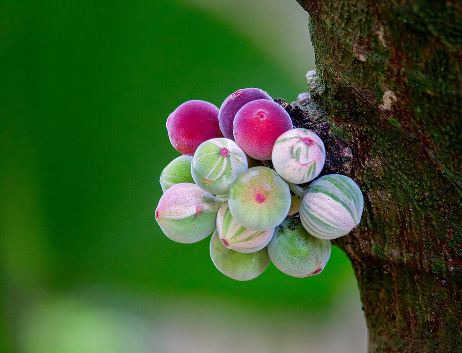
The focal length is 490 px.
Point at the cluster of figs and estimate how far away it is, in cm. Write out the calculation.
Pixel: (253, 188)
Endpoints: (166, 123), (329, 245)
Size in pixels = sqrt((329 - 166)**2 + (245 - 123)**2) = 204 px
True size ~ 9.2 cm
Distance from the camera = focal length * true size / size in pixels = 490 * 9.2 / 204 = 22.1 cm
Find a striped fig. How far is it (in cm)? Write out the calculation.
Pixel: (259, 199)
Endpoints: (257, 166), (261, 230)
Size in pixels = sqrt((261 - 257)**2 + (230 - 166)**2) = 64 px
True size ~ 2.7 cm
Distance from the camera = focal length * true size / size in pixels = 490 * 2.7 / 64 = 20.7 cm
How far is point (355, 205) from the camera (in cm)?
21.7
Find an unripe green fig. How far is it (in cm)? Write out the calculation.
Pixel: (332, 207)
Endpoints: (309, 233), (353, 180)
Size in pixels = sqrt((353 - 309)**2 + (233 - 180)**2) = 69 px
True size ~ 3.0 cm
Distance from the camera = focal length * true size / size in pixels = 490 * 3.0 / 69 = 21.3 cm
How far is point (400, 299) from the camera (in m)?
0.27
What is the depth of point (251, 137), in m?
0.22
